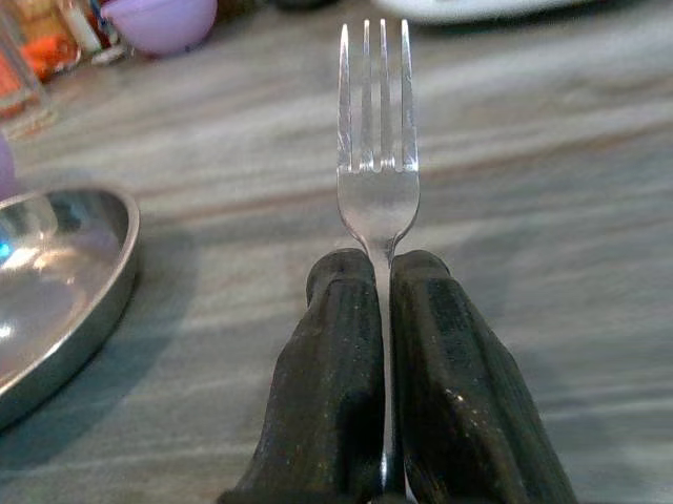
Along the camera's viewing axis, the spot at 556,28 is 291 millimeters out.
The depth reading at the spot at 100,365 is 158 millimeters.
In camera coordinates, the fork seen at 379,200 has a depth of 118 millimeters.
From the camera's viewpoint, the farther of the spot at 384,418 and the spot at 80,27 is the spot at 80,27.
